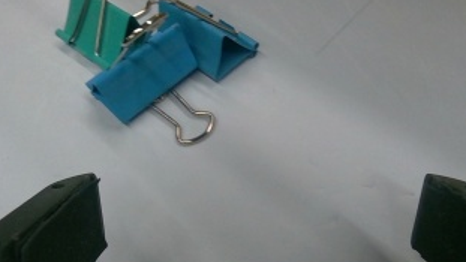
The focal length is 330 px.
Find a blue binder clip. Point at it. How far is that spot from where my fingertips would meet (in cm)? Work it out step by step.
Where the fingertips would meet: pixel (256, 195), depth ~ 11.2 cm
Blue binder clip: pixel (131, 87), depth ~ 13.1 cm
Ahead = object depth - fingertip depth = 13.1 - 11.2 = 1.9 cm
Right of the fingertips ~ -4.9 cm
Down from the fingertips ~ -4.2 cm
Straight-line distance = sqrt(ahead**2 + right**2 + down**2) = sqrt(1.9**2 + (-4.9)**2 + (-4.2)**2) = 6.7 cm
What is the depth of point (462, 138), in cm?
12.8
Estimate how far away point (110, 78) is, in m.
0.126
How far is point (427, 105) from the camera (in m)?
0.136
